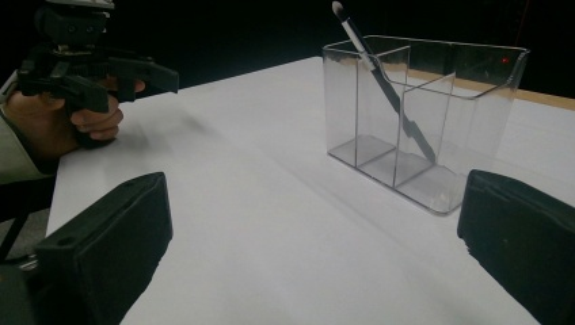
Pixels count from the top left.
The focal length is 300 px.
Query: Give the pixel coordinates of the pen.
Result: 384,81
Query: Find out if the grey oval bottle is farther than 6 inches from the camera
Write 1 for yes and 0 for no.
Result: no grey oval bottle visible
